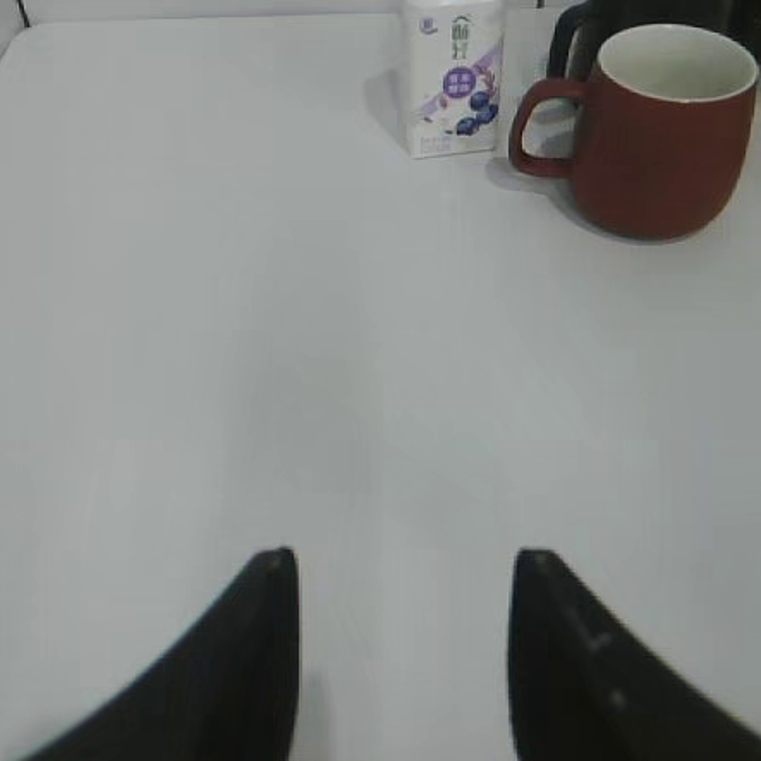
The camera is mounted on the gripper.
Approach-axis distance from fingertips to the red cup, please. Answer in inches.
13.3

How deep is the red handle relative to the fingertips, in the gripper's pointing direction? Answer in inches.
14.5

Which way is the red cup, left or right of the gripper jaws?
right

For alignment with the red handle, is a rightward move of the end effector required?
yes

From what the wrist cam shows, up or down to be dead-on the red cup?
up

